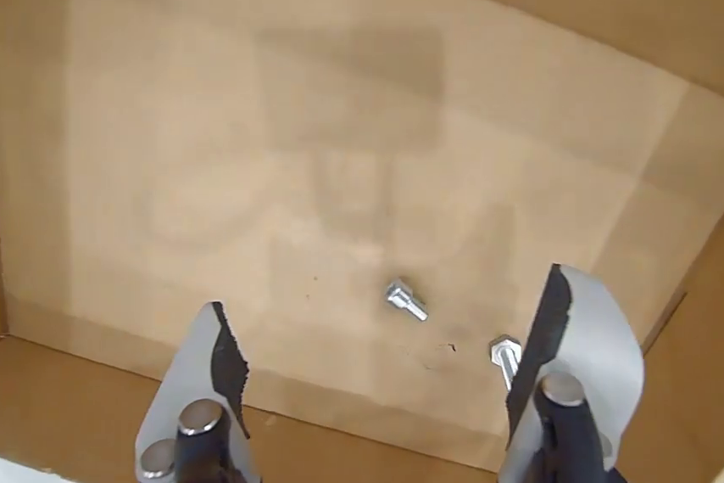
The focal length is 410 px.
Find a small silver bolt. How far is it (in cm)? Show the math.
Pixel: (398, 294)
Opposite edges: (388, 286), (427, 318)
Size in the image = √((427 - 388)² + (318 - 286)²) = 50 px
True size ≈ 2.3 cm
Distance = focal length · true size / size in the image = 410 · 2.3 / 50 = 18.9 cm
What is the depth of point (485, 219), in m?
0.168
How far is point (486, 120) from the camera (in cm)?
15.3
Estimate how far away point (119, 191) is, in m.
0.172
